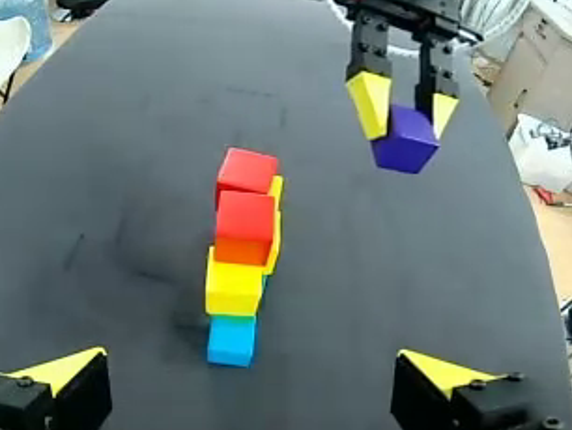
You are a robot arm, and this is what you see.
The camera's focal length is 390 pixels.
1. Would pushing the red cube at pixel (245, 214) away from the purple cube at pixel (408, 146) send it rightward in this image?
no
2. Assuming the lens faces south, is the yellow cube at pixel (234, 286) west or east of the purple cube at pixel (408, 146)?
east
